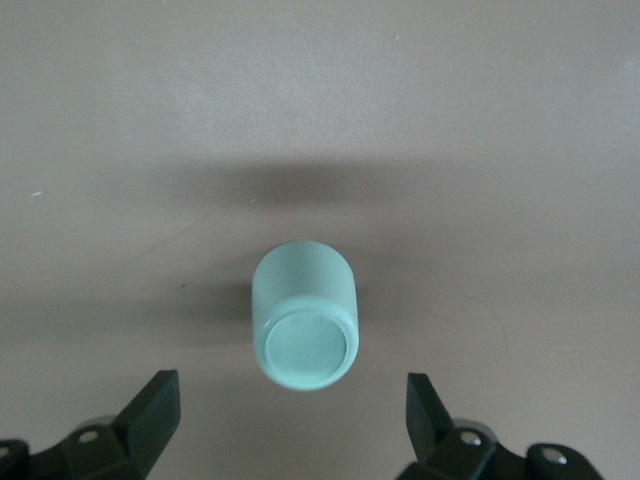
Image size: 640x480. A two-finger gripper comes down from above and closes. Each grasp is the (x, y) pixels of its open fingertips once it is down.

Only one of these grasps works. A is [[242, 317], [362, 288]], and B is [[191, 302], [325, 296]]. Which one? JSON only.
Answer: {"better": "A", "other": "finger_hits_object"}

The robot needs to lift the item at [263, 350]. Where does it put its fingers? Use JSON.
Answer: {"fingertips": [[238, 314], [370, 308]]}

